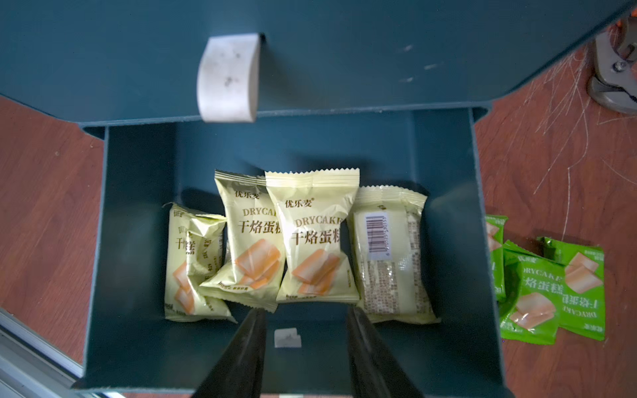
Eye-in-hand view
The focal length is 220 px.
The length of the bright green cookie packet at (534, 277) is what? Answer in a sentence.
At its longest, the bright green cookie packet at (534, 277) measures roughly 7.3cm.
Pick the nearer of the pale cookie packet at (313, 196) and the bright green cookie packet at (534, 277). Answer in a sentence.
Checking the pale cookie packet at (313, 196) against the bright green cookie packet at (534, 277), the one with less depth is the pale cookie packet.
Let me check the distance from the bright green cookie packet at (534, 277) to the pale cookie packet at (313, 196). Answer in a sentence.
Going straight from the bright green cookie packet at (534, 277) to the pale cookie packet at (313, 196) covers 21.2cm.
